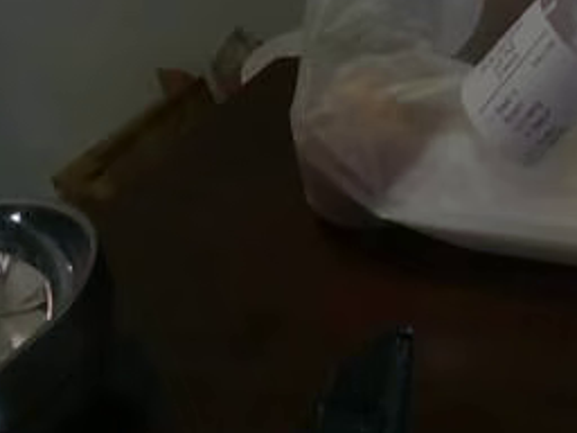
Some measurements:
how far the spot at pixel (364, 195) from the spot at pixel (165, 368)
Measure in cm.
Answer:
My estimate is 11.3 cm.
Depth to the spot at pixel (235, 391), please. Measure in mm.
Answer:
I'd estimate 369 mm.
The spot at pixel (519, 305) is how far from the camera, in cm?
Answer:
Maybe 36.6 cm.
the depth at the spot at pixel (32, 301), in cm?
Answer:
Roughly 36.6 cm.
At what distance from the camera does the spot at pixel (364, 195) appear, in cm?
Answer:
I'd say 41.0 cm.
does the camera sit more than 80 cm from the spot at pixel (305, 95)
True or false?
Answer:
false
